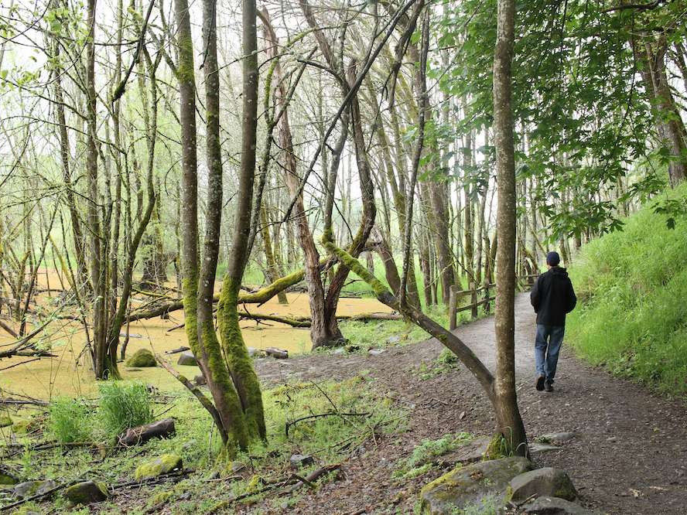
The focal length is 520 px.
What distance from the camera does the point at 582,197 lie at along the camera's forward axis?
6.40 metres

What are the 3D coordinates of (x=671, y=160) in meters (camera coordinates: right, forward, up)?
(3.59, 5.64, 1.06)

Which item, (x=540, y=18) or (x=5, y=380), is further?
(x=5, y=380)

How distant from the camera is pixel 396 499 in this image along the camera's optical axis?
13.7 ft

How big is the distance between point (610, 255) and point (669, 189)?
2454 millimetres

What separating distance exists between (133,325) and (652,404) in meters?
13.8

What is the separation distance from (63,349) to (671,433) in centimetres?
1163

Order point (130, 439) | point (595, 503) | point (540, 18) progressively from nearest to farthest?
point (595, 503)
point (540, 18)
point (130, 439)

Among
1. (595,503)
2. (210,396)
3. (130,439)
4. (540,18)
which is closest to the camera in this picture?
(595,503)

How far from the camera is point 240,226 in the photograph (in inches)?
232

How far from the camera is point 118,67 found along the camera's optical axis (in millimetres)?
6876

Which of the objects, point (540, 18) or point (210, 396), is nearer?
point (540, 18)

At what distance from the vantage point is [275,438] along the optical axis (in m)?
6.19

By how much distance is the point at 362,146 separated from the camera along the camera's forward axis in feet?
18.3

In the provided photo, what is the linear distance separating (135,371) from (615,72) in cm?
968

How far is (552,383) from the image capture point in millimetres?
6641

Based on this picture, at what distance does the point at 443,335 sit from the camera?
458 centimetres

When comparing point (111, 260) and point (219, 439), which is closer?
point (219, 439)

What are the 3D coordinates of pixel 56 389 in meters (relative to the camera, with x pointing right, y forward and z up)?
(-4.81, 8.91, -2.21)

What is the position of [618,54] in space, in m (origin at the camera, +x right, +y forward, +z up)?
(3.06, 5.76, 2.26)

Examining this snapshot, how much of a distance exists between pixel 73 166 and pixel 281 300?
11978 millimetres

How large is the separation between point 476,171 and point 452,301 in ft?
21.2

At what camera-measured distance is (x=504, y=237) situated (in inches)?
157
